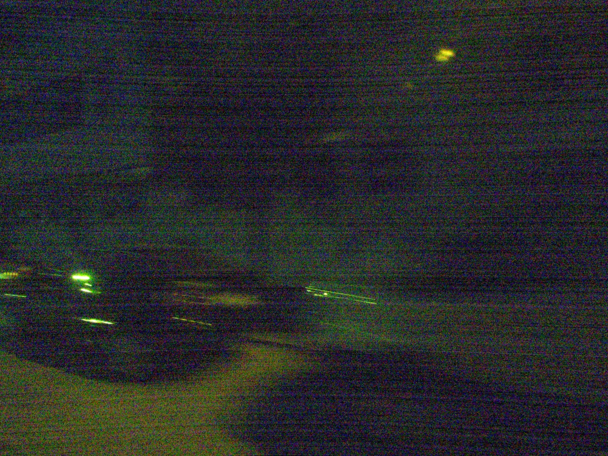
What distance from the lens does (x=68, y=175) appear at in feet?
42.2

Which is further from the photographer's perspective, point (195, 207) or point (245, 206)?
point (195, 207)

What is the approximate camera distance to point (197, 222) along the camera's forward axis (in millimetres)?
11239

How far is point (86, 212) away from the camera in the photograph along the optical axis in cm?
1384

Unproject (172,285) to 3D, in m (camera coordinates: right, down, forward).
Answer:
(-1.36, 0.57, 3.76)

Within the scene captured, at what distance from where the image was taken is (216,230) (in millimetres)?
10882

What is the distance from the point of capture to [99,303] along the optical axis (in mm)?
4044

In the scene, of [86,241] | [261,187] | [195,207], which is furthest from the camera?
[86,241]

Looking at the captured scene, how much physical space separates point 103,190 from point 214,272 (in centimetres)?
1148

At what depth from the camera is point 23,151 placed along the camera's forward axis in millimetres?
14310

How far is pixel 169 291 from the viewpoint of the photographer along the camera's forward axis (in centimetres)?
372

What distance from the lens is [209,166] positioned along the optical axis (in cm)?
834

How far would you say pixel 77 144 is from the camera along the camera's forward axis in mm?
12574

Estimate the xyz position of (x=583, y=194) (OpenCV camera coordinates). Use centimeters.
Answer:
(137, -16, 193)

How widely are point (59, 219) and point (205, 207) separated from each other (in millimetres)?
8453

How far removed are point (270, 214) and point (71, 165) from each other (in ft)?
26.3

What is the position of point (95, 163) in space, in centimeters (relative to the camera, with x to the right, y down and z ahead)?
(-696, -207, 1208)

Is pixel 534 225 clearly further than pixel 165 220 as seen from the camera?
No

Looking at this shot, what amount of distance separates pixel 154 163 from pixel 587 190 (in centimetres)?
1095

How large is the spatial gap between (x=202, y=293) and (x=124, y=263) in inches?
44.0

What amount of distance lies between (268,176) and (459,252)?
256 inches

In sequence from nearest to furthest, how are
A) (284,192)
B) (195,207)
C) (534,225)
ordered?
(534,225) < (284,192) < (195,207)

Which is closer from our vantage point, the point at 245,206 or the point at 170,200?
the point at 245,206
